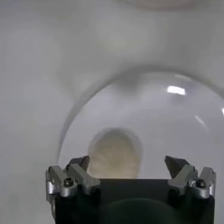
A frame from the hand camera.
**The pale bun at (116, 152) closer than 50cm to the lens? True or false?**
true

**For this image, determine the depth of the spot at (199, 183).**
Approximately 14.9cm.

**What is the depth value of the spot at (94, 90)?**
Close to 34.2cm.

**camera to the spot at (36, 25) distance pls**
It's about 35.2cm away.

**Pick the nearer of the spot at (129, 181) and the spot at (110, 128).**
The spot at (129, 181) is the nearer one.

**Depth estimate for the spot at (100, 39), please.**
The spot at (100, 39) sits about 35.0cm away.

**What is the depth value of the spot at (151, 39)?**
35.1cm, roughly.

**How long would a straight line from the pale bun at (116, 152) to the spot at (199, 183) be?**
~18.8cm

